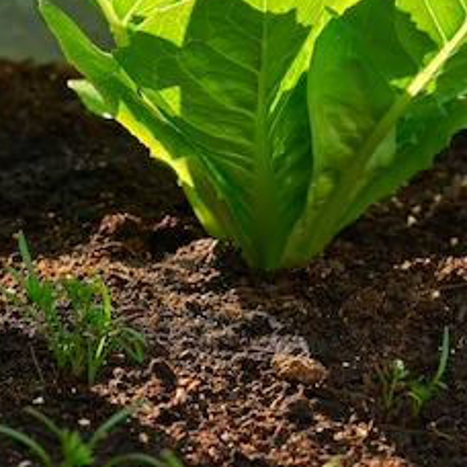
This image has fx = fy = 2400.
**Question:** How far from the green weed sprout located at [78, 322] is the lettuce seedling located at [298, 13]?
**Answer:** approx. 9.7 centimeters

